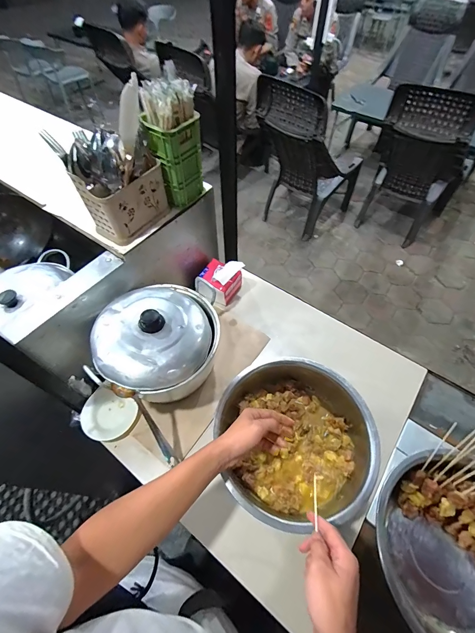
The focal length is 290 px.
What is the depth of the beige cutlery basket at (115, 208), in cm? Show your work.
Opposite edges: (76, 191), (162, 173)
Actual size ~ 18.1 cm
Size in pixels = sqrt((162 - 76)**2 + (191 - 173)**2) = 88 px
Distance = focal length * actual size / size in pixels = 290 * 18.1 / 88 = 59.6 cm
